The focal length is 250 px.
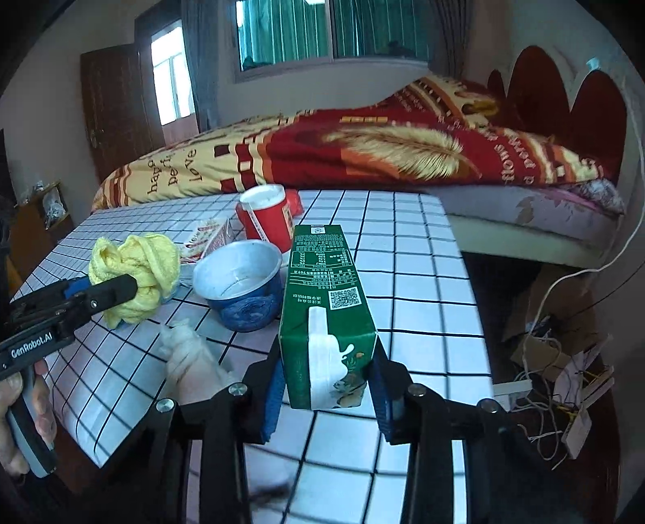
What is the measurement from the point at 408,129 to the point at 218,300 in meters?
0.526

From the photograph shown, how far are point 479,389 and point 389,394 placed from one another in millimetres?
124

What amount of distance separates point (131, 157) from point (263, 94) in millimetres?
1520

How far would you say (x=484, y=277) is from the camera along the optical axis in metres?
0.830

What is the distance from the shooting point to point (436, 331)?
0.191 m

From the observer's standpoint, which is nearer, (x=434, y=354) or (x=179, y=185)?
(x=434, y=354)

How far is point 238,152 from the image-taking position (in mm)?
522

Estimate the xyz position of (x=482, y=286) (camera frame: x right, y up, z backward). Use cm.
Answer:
(60.6, -8.4, -80.7)

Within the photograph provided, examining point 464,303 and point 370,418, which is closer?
point 370,418

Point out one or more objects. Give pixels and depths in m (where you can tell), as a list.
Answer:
- blue foil-lined cup [241, 288]
- white tissue wad [188, 359]: 0.153 m
- green milk carton [327, 306]: 0.106 m

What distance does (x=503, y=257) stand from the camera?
544 millimetres

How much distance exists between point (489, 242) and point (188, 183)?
790 millimetres

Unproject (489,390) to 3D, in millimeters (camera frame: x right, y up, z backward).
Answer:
(125, -94, -136)

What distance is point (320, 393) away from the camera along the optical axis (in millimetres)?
105

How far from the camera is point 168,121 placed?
7.098ft

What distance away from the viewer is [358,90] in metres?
1.522

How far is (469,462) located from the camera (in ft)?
0.154

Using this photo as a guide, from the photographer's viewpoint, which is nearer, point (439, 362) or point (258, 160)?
point (439, 362)
